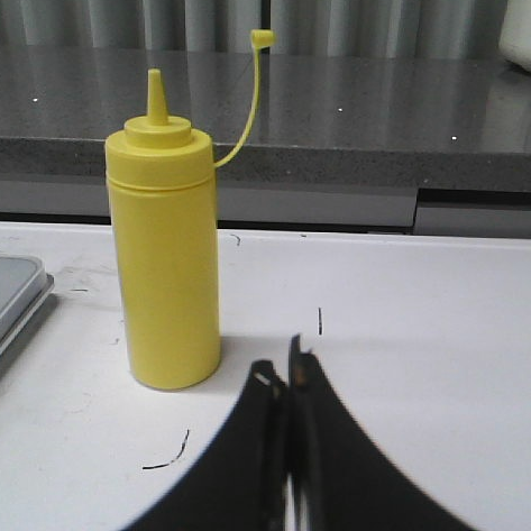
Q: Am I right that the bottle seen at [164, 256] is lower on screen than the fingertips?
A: no
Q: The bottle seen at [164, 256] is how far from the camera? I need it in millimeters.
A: 325
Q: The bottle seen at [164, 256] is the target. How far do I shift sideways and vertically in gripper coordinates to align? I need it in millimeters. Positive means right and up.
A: -70, -48
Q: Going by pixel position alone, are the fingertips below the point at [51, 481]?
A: no
